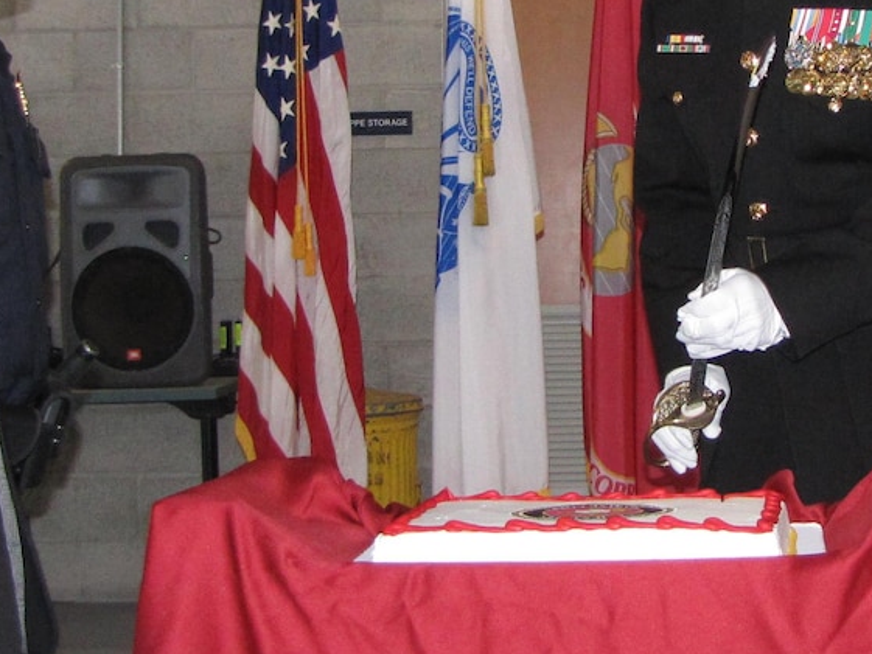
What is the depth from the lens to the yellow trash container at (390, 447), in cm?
445.7
